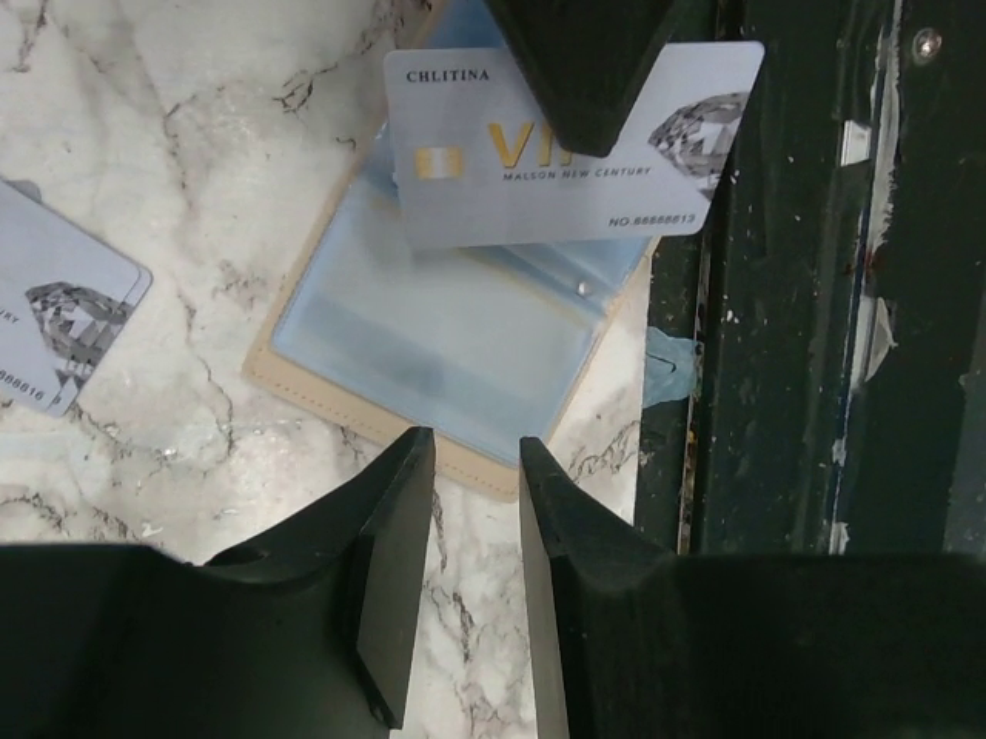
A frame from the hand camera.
If this photo were printed and then turned round through a full circle, which side would the pale blue-silver credit card at x=73, y=291 be on, right or left? -> left
With zero at the image's left edge, would a horizontal ruler reading at the pale VIP card at x=484, y=173 exceed one at the pale blue-silver credit card at x=73, y=291? -> yes
If the photo is rotated 90 degrees clockwise, which ends up farther right: the pale blue-silver credit card at x=73, y=291 or the pale VIP card at x=484, y=173? -> the pale VIP card
